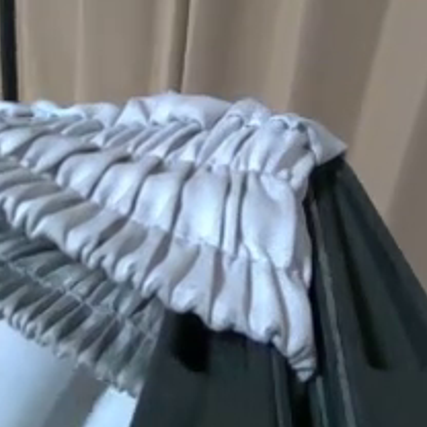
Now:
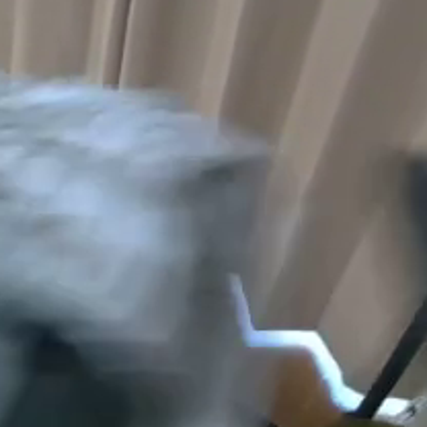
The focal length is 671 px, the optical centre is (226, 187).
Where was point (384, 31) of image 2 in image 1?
out of view
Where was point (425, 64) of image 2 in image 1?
out of view
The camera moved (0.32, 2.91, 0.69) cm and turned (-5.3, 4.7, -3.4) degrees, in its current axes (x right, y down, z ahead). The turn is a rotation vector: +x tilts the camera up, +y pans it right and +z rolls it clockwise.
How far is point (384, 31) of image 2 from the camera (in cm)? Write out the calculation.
Match in image 1: out of view, so can't triangulate
Depth by eye ≈ 83.2 cm
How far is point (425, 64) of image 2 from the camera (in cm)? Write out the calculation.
Match in image 1: out of view, so can't triangulate
Depth by eye ≈ 82.5 cm
